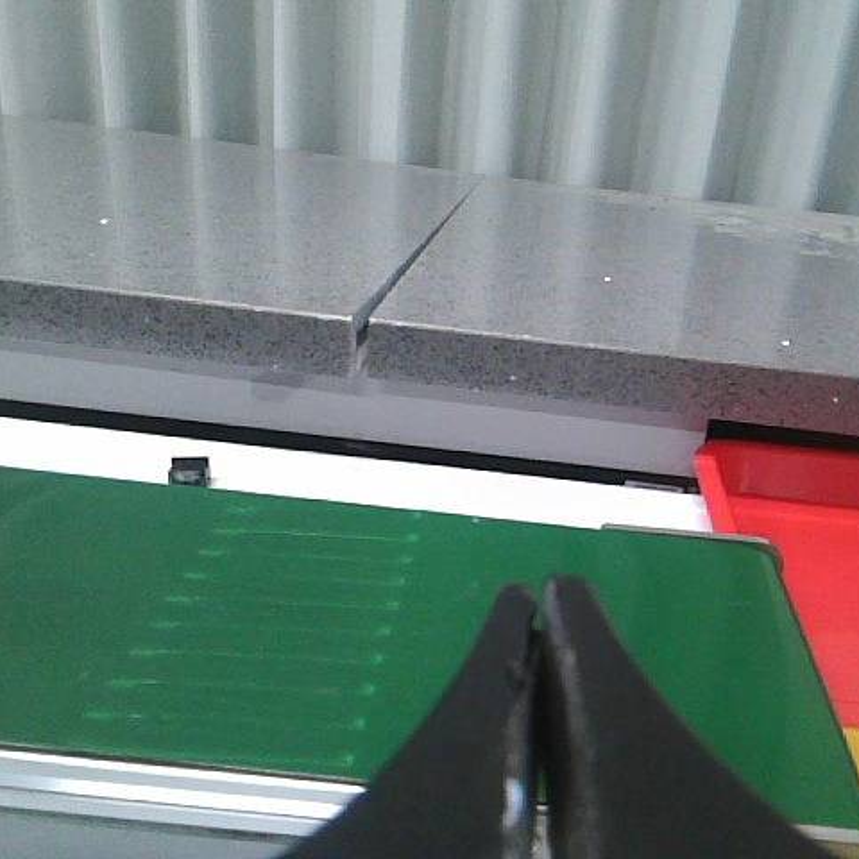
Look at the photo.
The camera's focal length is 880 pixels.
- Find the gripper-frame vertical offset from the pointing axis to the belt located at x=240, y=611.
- 10.3 cm down
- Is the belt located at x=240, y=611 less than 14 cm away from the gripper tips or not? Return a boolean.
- false
